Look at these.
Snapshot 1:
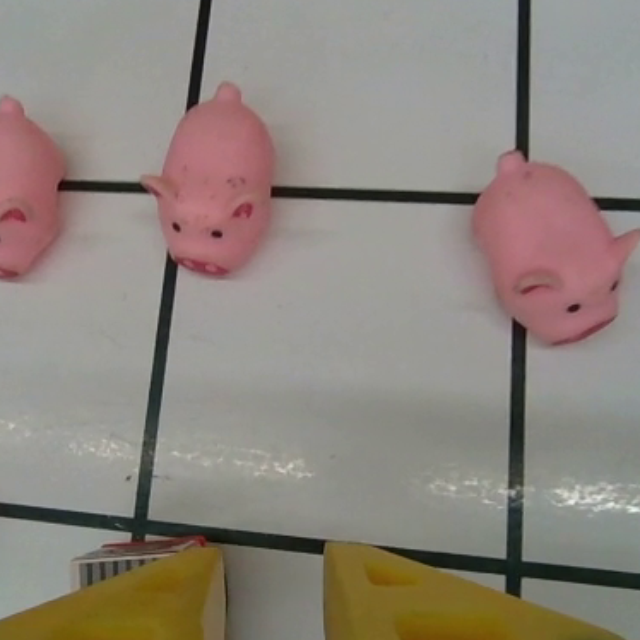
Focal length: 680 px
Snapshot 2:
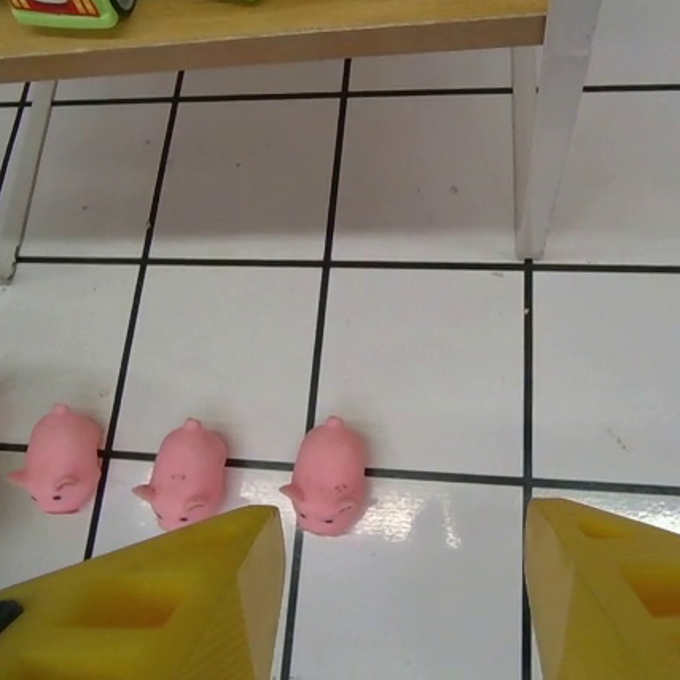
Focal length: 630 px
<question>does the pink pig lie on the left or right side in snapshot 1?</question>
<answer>right</answer>
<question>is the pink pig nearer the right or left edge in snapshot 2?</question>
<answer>left</answer>
